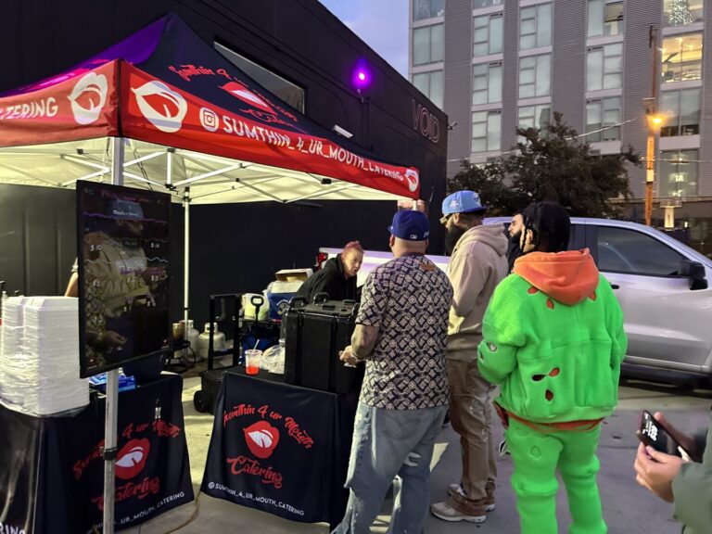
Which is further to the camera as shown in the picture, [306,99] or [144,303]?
[306,99]

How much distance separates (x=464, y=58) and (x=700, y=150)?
1461 centimetres

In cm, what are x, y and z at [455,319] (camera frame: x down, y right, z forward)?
(32, 61, 307)

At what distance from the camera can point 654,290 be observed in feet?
18.8

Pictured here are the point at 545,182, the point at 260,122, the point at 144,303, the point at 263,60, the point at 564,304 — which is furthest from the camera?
the point at 545,182

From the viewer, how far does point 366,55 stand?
36.8 feet

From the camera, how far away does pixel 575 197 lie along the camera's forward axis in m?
22.3

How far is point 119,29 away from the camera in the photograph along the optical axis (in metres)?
5.47

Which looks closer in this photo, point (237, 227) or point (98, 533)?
point (98, 533)

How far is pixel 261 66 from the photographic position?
790 centimetres

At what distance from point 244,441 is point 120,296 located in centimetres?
122

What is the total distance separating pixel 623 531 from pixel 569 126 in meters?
29.3

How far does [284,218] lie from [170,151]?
19.2 ft

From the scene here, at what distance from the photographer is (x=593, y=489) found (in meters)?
2.28

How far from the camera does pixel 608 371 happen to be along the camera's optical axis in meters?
2.17

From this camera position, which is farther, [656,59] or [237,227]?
[656,59]

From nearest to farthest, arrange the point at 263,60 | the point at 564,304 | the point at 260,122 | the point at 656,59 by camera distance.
the point at 564,304 → the point at 260,122 → the point at 263,60 → the point at 656,59

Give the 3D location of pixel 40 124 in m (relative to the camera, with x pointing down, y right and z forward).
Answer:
(-0.74, -1.64, 2.61)

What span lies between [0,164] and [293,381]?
3.28 m

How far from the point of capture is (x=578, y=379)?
6.93 ft

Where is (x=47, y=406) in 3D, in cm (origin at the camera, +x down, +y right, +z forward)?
(67, -149, 242)

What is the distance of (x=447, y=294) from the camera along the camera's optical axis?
2539 millimetres

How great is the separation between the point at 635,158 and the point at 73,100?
26163 millimetres
